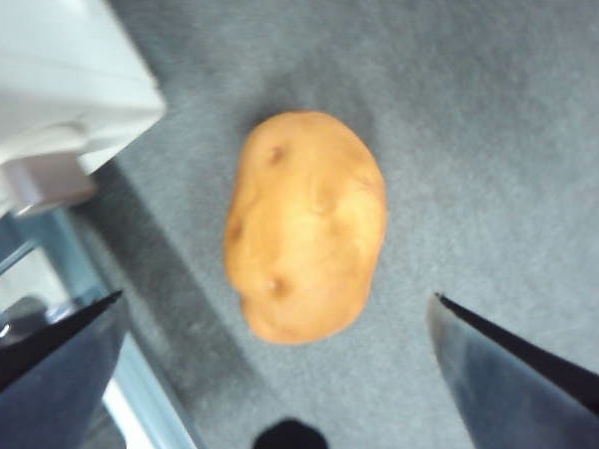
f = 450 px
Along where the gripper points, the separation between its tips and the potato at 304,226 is 0.04 meters.
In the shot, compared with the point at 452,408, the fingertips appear higher.
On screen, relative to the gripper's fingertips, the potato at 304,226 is higher.
